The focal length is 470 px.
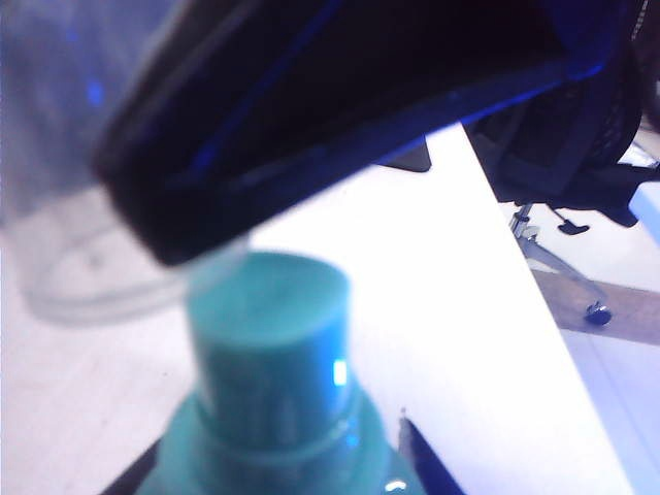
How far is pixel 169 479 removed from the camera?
0.272 ft

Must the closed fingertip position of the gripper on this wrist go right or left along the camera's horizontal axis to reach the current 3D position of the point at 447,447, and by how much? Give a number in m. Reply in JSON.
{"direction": "right", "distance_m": 0.046}

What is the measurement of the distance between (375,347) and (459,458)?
0.051 meters

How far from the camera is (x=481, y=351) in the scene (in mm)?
198

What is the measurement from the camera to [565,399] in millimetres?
185

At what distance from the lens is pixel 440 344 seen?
7.75 inches

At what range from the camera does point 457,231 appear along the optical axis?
27.0cm

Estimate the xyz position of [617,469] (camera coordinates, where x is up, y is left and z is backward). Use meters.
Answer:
(-0.077, -0.097, -0.163)

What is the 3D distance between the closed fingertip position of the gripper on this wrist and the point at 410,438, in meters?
0.024

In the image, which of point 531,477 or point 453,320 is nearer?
point 531,477

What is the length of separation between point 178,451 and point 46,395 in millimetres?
86

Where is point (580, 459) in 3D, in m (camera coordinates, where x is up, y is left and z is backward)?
(-0.074, -0.084, -0.164)

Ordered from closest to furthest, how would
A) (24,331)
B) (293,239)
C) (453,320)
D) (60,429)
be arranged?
(60,429)
(24,331)
(453,320)
(293,239)

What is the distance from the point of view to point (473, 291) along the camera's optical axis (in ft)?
0.751

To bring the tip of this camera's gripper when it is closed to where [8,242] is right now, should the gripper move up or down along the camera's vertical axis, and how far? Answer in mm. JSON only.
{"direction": "up", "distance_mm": 40}

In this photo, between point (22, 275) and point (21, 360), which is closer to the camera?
point (21, 360)

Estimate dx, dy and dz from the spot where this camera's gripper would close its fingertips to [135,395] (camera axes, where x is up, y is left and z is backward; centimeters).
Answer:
(-1.0, 5.7, -5.8)

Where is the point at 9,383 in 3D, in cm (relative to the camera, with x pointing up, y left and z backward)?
(-4.3, 10.4, -14.9)

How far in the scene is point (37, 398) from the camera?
14.6 cm

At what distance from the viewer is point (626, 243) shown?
1.543 m

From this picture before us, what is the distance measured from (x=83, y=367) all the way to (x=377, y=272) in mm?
127

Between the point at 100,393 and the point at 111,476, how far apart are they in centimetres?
2.9

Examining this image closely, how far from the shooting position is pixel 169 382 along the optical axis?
0.159m

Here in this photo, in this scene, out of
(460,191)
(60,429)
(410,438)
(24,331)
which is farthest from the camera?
(460,191)

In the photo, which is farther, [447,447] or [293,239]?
[293,239]

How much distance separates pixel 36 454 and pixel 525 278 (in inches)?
8.62
